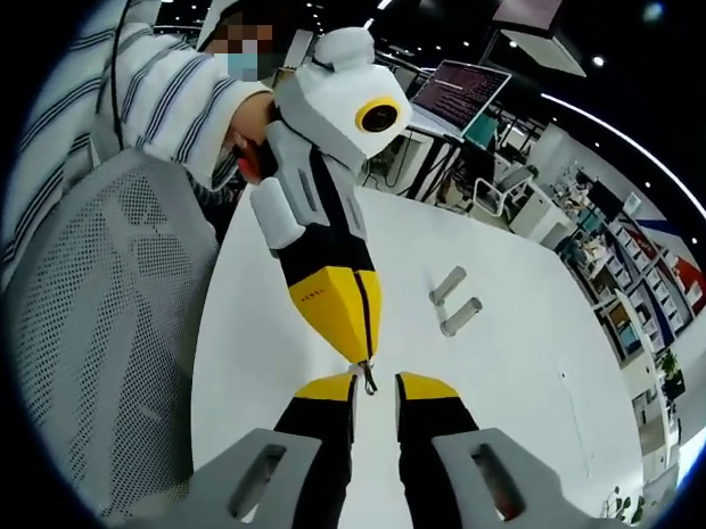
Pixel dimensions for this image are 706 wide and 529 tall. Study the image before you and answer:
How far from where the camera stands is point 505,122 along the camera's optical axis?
401.8 cm

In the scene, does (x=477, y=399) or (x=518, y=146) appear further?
(x=518, y=146)

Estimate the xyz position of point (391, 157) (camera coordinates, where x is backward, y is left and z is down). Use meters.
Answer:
(-2.279, -0.381, -1.097)

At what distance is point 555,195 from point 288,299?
490.5 centimetres

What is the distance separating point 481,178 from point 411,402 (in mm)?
2218

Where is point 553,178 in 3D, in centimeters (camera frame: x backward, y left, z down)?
(-362.5, -432.3, -191.7)

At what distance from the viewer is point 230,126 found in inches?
4.94

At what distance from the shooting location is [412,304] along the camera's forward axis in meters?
0.32

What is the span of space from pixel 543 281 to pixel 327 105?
0.72m

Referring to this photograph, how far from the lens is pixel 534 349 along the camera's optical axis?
33.0 centimetres

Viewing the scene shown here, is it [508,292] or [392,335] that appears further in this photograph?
[508,292]

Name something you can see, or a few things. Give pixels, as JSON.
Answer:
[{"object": "cotter pin", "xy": [368, 378]}]

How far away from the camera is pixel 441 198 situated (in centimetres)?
222.1

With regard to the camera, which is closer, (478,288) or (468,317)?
(468,317)

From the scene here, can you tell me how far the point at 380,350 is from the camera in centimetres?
25.5

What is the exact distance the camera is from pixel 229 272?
0.26 meters

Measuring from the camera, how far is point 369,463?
16.3 centimetres

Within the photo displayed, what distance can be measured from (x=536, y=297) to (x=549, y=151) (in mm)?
5680
